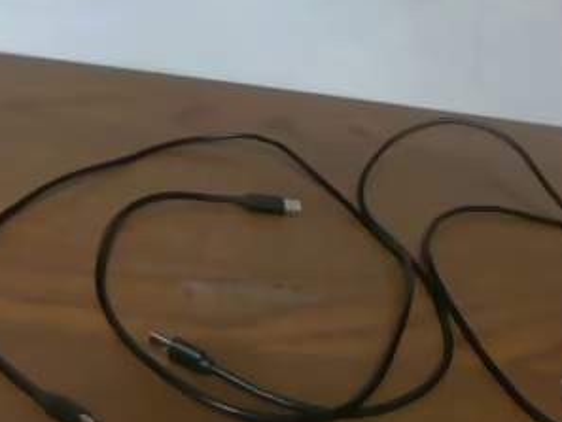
### From where the camera stands, is the surface at 508,366 or the surface at 441,84 closer?
The surface at 508,366

### Tell me how far into the scene the surface at 362,243 sits, measured from the camera. Measure in centimeters.
~42.3 cm

### Between the surface at 70,271 and the surface at 403,139, how much farther out is the latter in centimeters?
~22.8 cm

### How much deeper does the surface at 307,144 sit in the image than the surface at 137,356 in centimeters?
~22.0 cm

